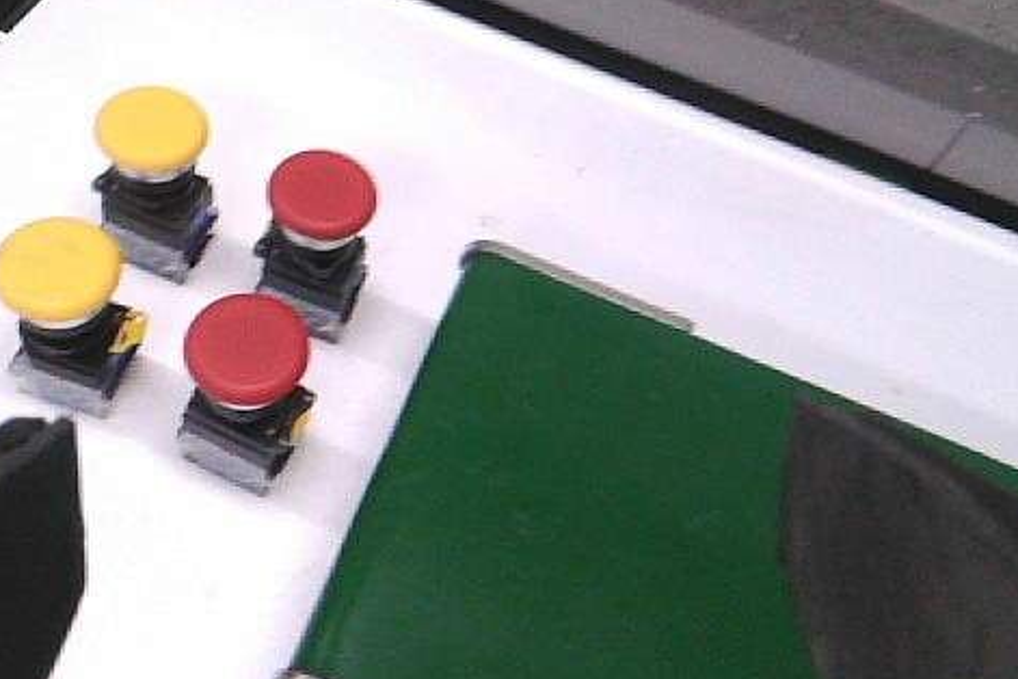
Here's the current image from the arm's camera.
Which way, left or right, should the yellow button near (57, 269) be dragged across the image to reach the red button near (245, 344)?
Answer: Right.
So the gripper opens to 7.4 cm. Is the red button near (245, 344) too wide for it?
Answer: No.
